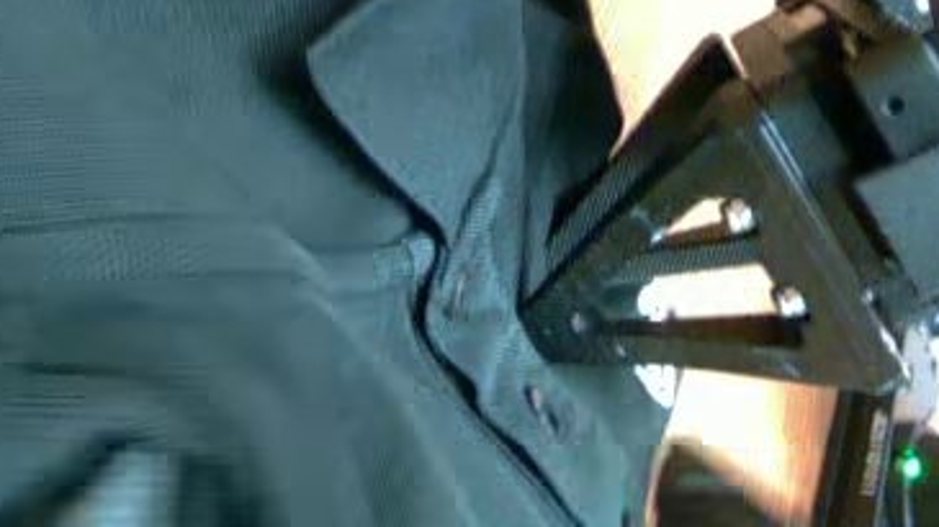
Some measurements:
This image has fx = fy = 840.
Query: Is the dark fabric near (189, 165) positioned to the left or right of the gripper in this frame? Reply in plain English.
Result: Confirmed: left.
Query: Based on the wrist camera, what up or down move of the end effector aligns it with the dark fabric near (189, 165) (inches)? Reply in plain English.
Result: That's 0.7 inches up, gripper frame.
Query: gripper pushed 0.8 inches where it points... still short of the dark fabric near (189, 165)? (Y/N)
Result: Y.
